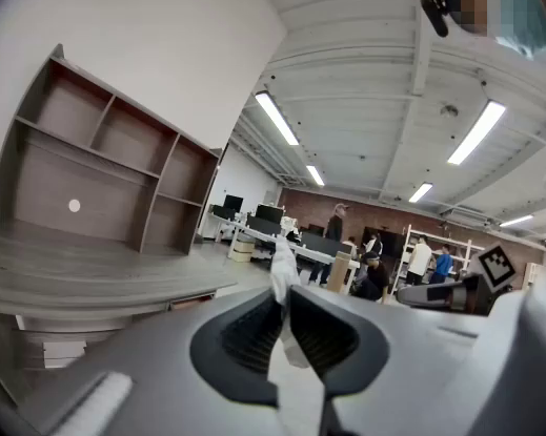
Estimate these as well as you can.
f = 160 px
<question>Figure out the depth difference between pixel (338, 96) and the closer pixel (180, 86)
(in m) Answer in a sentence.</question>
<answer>Compared with pixel (180, 86), pixel (338, 96) is farther from the lens by 1.1 meters.</answer>
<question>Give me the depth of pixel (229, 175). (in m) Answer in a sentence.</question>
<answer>Pixel (229, 175) sits 4.3 meters from the camera.</answer>
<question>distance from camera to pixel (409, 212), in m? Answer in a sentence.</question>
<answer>Judging by eye, pixel (409, 212) is 4.0 meters from the camera.</answer>
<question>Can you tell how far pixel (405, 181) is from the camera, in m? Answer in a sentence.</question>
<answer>The depth of pixel (405, 181) is 3.2 meters.</answer>
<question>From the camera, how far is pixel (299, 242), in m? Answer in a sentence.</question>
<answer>Pixel (299, 242) lies at roughly 2.7 meters from the camera.</answer>
